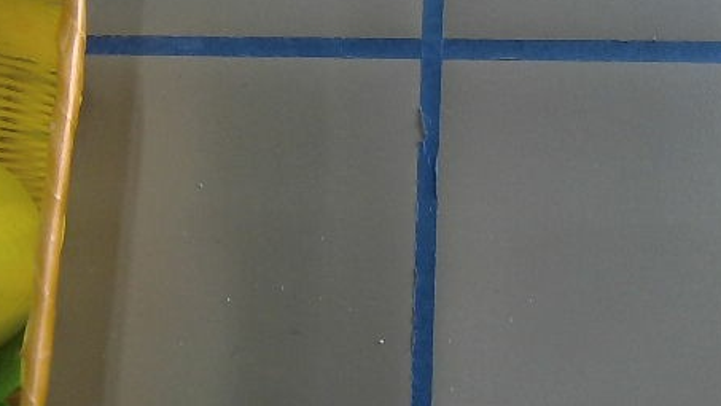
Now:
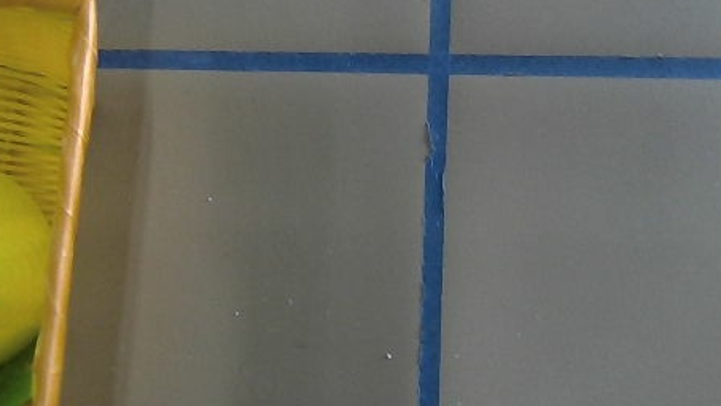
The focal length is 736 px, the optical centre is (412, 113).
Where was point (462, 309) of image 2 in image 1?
[455, 295]
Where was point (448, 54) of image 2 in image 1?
[440, 39]
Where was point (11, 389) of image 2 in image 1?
[1, 376]
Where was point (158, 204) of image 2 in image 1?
[149, 191]
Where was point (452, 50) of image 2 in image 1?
[445, 34]
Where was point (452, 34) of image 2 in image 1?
[445, 18]
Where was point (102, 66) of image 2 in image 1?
[92, 51]
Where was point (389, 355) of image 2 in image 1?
[381, 342]
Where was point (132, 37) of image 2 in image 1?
[123, 23]
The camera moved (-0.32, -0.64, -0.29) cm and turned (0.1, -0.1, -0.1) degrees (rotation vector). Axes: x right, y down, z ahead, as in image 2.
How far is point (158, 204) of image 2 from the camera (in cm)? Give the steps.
In image 1: (149, 191)
Lens distortion: small
With the camera's turn undone = (149, 191) rotated by (-0.1, 0.1, 0.1) degrees = (150, 192)
Parallax in y = 192 − 204 = -12 px
Pixels from centre = 192 − 113 = 79 px
Depth = (focal length × move down − pixels from centre × move ahead) / parallax = (736 × (-0.64) − 79 × (-0.29)) / (-12) = (-471.04 − (-22.91)) / (-12) = -448.13 / (-12) = 37.3 cm
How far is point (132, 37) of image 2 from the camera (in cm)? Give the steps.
In image 1: (123, 23)
Lens distortion: small
With the camera's turn undone = (123, 23) rotated by (-0.1, 0.1, 0.1) degrees = (125, 24)
Parallax in y = 24 − 37 = -13 px
Pixels from centre = 24 − 113 = -89 px
Depth = (focal length × move down − pixels from centre × move ahead) / parallax = (736 × (-0.64) − (-89) × (-0.29)) / (-13) = (-471.04 − 25.81) / (-13) = -496.85 / (-13) = 38.2 cm
